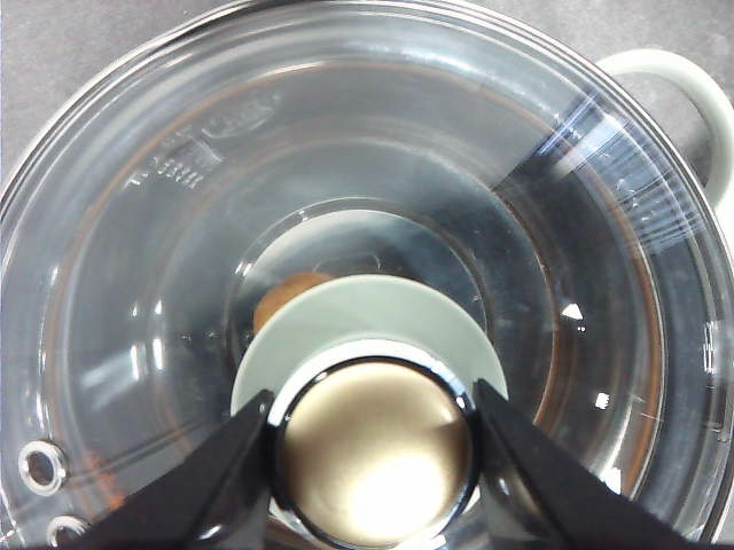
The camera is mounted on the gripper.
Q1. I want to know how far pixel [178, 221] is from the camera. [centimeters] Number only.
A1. 21.8

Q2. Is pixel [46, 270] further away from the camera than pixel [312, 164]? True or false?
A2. false

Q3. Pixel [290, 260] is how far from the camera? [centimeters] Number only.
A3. 26.0

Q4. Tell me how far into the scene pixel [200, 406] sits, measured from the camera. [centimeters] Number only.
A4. 24.6

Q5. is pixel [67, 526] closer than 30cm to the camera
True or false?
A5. true

